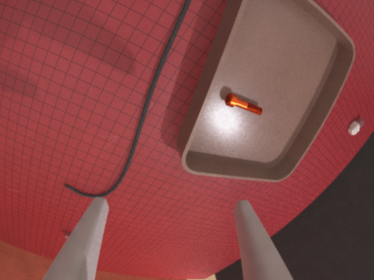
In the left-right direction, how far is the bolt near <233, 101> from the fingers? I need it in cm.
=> right 5 cm
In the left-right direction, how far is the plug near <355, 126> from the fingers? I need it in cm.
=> right 29 cm
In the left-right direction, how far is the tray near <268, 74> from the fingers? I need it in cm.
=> right 9 cm
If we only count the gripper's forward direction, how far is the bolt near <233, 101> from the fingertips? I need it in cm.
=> about 9 cm
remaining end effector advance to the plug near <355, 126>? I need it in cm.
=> about 13 cm
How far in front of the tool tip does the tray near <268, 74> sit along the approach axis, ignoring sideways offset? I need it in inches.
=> about 4 in
